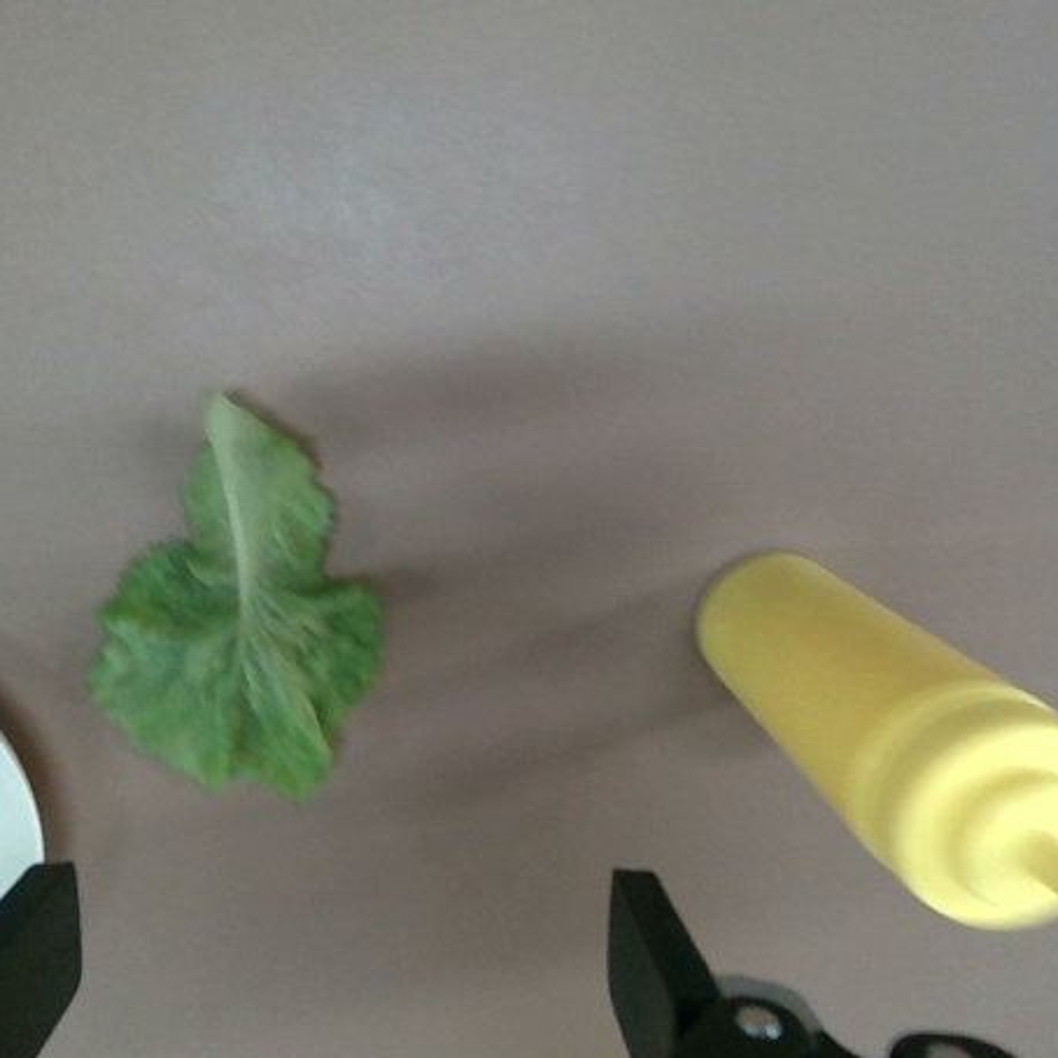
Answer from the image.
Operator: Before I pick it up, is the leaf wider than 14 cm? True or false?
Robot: false
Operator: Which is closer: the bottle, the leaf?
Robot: the bottle
